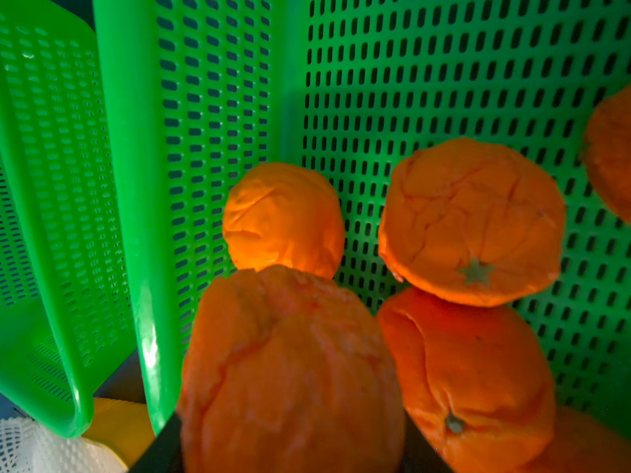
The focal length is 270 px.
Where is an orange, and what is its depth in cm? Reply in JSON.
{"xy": [283, 219], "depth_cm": 12.9}
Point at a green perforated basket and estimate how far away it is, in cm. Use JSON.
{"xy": [8, 169], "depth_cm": 17.0}
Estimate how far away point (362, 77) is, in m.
0.152
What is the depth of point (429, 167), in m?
0.108
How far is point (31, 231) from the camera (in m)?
0.178
